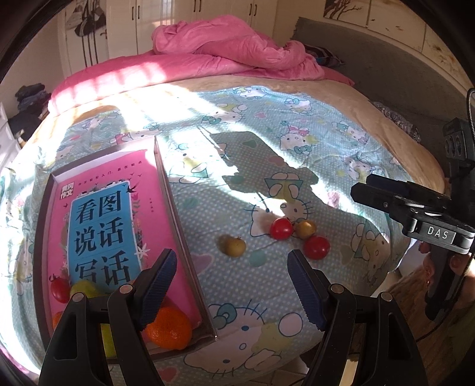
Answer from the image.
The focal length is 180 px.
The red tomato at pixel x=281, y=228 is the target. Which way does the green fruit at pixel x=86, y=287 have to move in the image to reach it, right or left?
Right
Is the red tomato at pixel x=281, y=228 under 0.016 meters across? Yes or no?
No
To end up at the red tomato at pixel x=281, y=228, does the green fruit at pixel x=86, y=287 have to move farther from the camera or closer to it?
Farther
